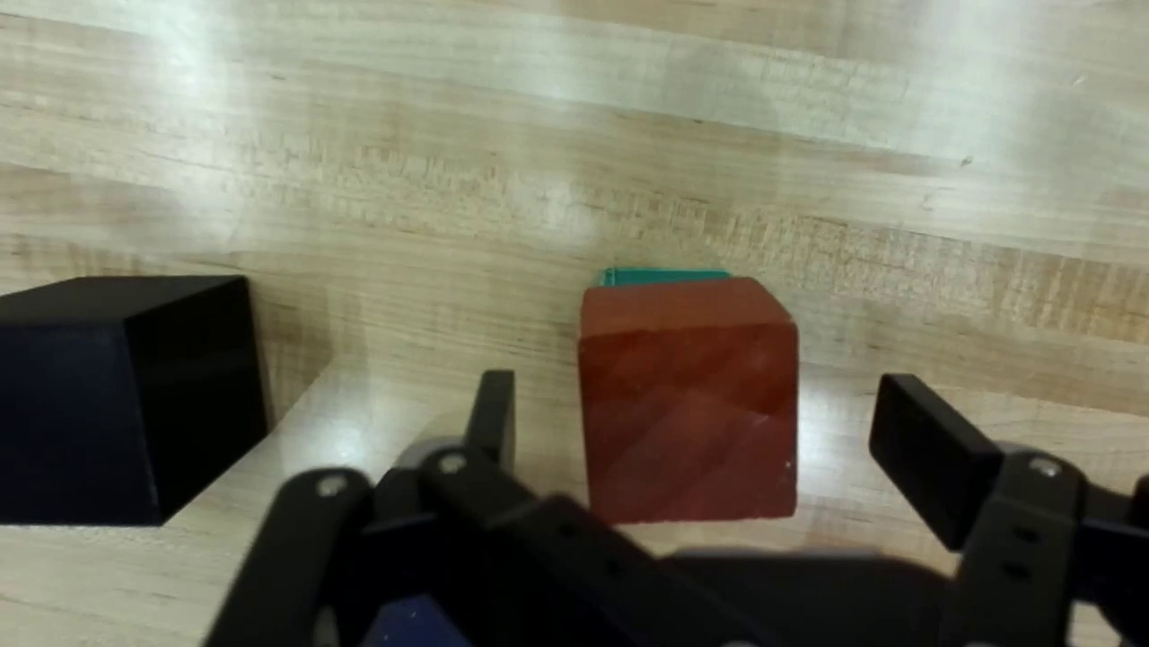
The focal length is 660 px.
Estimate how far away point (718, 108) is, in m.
0.225
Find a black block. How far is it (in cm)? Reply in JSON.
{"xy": [89, 404], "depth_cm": 19.1}
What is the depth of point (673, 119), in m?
0.227
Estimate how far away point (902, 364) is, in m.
0.243
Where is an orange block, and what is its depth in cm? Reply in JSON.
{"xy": [689, 422], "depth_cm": 14.5}
